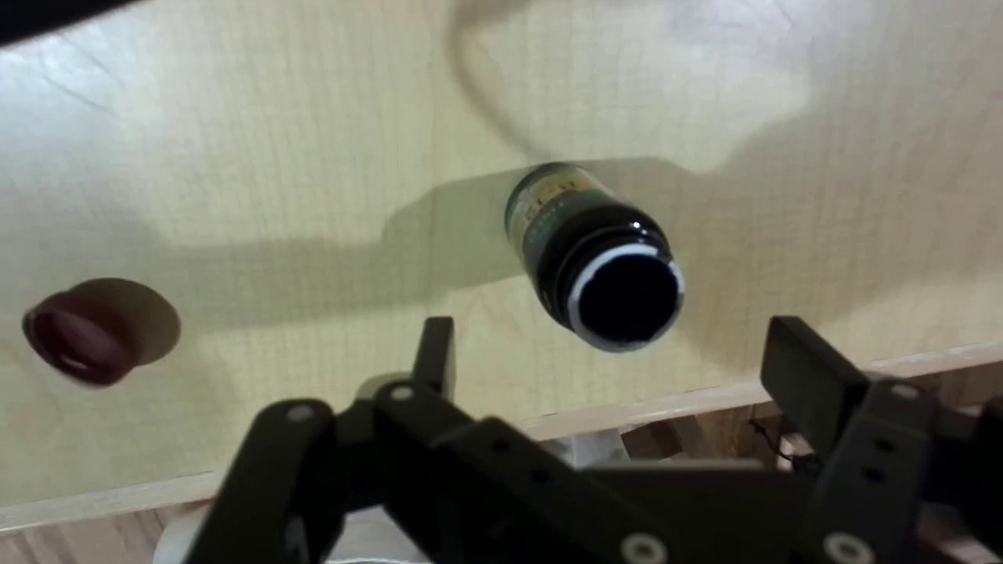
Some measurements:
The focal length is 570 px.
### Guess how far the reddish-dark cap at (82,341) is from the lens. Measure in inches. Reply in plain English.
Relative to the camera, the reddish-dark cap at (82,341) sits at a depth of 8.8 in.

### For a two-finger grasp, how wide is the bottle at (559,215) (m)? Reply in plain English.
Side to side, the width of the bottle at (559,215) is about 0.047 m.

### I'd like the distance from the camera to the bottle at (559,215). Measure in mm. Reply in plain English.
Along the camera's viewing axis, the bottle at (559,215) is 201 mm out.

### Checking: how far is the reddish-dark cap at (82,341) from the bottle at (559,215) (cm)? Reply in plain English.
The reddish-dark cap at (82,341) and the bottle at (559,215) are 19.1 cm apart.

